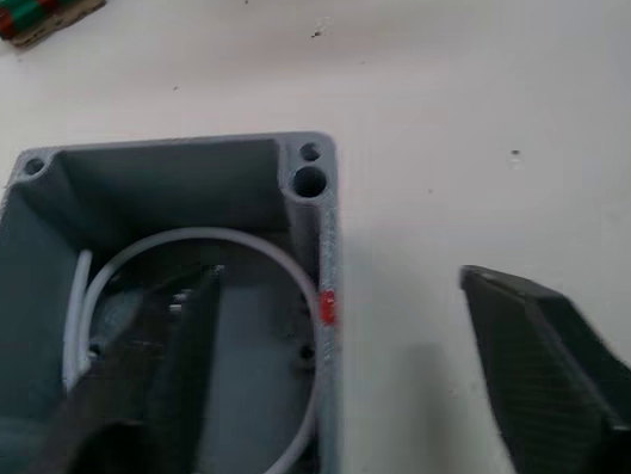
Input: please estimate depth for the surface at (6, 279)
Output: about 0.10m
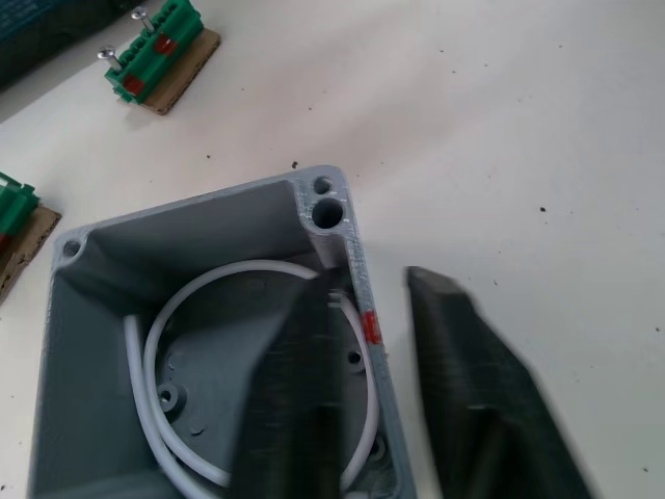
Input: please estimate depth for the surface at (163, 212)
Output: about 0.09m
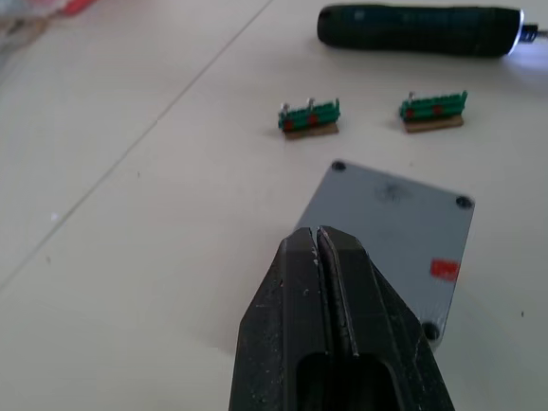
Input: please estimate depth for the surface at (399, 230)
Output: about 0.16m
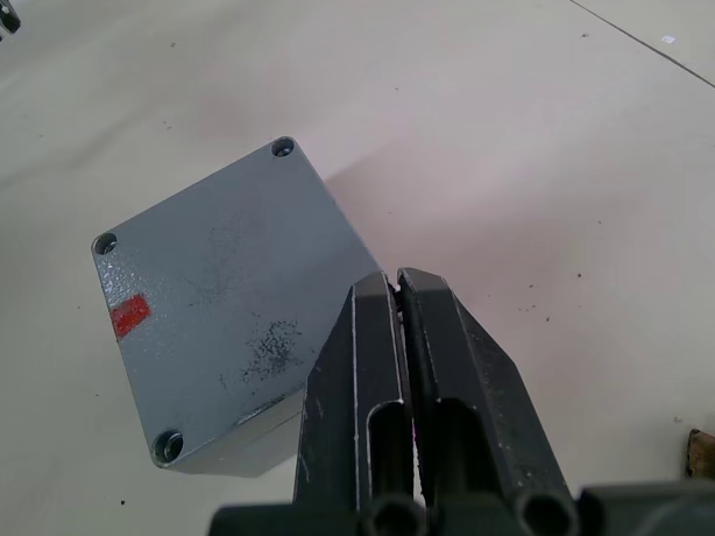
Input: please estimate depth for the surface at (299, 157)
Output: about 0.14m
